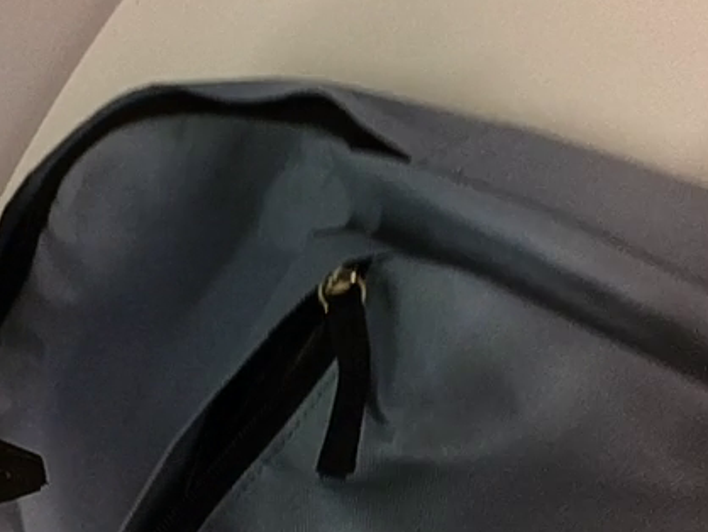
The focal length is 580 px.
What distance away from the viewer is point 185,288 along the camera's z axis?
0.25 m

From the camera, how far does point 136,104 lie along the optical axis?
0.24 meters

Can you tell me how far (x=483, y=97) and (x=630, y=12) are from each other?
0.09 meters

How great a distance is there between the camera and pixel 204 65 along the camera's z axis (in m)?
0.38

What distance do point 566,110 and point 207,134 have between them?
0.16m

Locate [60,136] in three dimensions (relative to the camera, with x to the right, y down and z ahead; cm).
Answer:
(-25.6, -11.9, 46.2)

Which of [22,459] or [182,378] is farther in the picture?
[182,378]

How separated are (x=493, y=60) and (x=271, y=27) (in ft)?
0.52

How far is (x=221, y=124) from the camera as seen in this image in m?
0.24

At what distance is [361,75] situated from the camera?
311mm

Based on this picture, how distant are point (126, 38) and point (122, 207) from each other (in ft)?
0.90

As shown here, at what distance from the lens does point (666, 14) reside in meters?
0.23

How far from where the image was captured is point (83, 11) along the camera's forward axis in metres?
0.47

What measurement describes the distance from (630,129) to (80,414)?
0.29 m

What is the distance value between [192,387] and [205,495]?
0.164 feet

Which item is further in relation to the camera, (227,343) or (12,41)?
(12,41)

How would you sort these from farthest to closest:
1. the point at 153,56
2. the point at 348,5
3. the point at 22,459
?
1. the point at 153,56
2. the point at 348,5
3. the point at 22,459

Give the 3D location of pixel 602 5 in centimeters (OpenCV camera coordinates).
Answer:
(12.2, -13.0, 25.2)

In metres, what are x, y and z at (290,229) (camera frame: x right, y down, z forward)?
(-0.025, -0.014, 0.227)

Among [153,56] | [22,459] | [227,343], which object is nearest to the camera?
[22,459]

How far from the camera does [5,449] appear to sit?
17.9cm

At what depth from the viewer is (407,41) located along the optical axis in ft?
0.99

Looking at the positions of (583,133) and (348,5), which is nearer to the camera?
(583,133)
